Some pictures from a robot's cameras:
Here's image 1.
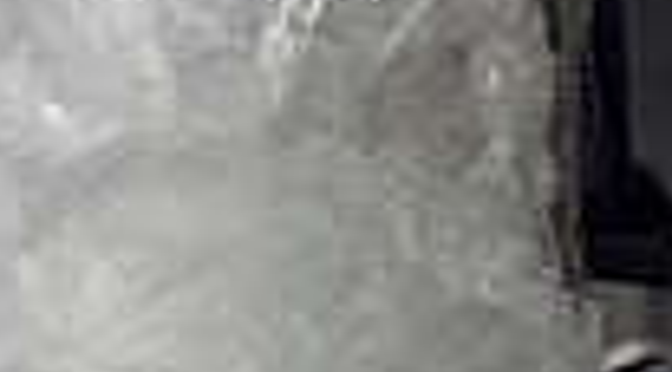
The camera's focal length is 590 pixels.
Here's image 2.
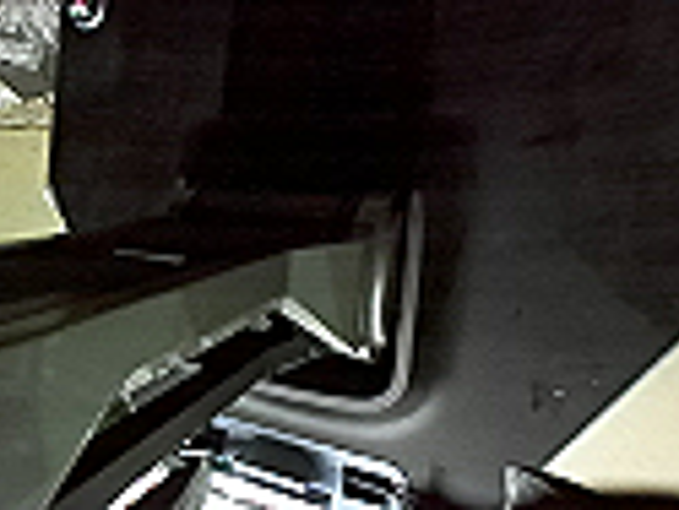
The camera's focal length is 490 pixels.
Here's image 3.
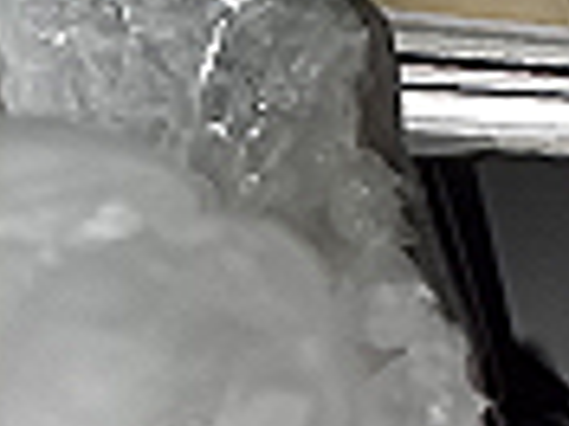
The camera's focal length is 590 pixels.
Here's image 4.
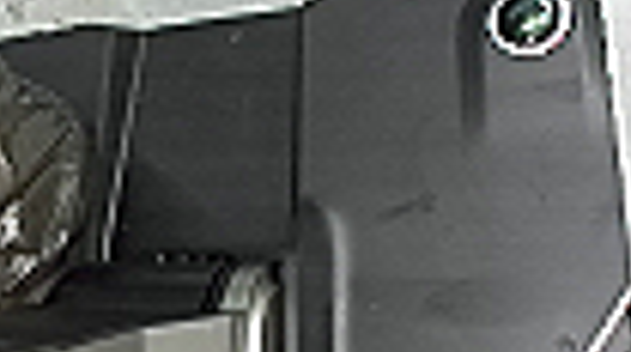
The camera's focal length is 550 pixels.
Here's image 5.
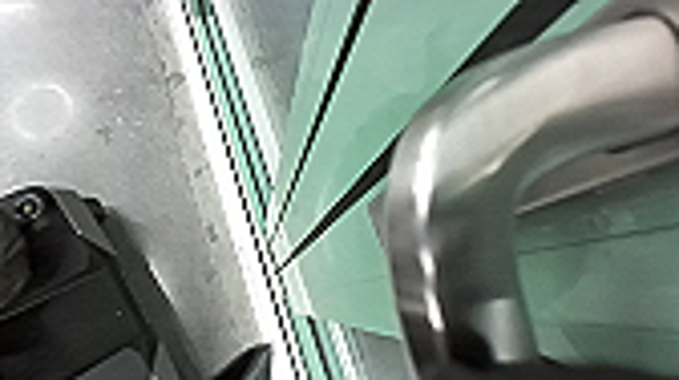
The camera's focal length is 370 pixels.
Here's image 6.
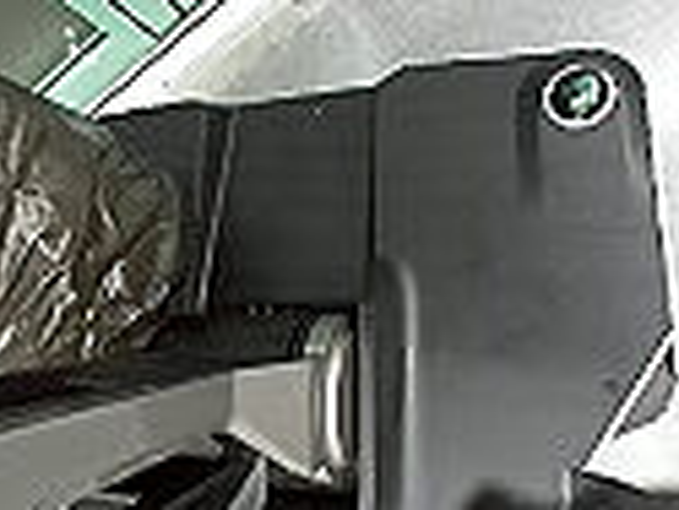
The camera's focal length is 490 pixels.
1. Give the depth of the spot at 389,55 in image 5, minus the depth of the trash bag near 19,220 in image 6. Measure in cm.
-11.3 centimetres
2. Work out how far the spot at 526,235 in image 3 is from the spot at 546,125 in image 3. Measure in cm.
Approx. 47.7 centimetres
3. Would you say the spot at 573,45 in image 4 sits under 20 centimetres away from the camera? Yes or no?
No
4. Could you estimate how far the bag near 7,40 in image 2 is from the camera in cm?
Approx. 69.0 centimetres
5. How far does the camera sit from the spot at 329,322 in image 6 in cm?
Approx. 35.0 centimetres
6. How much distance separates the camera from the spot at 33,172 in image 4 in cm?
Approx. 33.8 centimetres
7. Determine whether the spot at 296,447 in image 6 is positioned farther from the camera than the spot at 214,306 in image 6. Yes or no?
No
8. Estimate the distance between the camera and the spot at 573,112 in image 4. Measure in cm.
Approx. 40.2 centimetres
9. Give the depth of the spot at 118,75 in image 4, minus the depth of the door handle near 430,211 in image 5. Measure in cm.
42.6 centimetres
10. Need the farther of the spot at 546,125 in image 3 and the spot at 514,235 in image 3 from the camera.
The spot at 546,125 in image 3
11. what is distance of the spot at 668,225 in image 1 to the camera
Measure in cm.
Approx. 48.7 centimetres
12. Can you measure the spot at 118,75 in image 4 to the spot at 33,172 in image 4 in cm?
Approx. 18.1 centimetres
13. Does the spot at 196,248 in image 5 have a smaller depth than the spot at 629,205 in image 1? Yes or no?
No
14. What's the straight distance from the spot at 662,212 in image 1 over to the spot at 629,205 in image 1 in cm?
Approx. 2.6 centimetres
